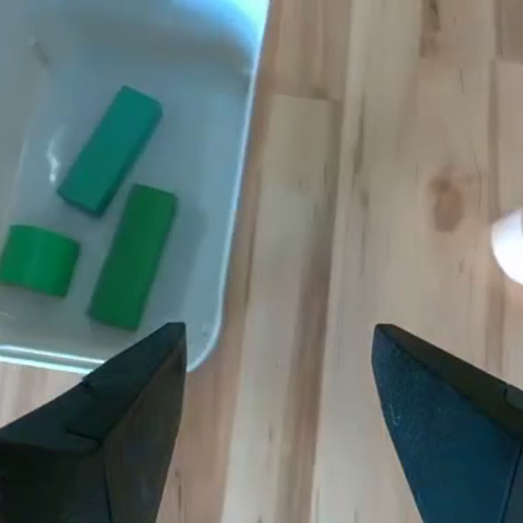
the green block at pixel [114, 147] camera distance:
10.3 inches.
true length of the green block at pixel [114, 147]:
2.9 inches.
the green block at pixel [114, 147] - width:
1.1 inches.
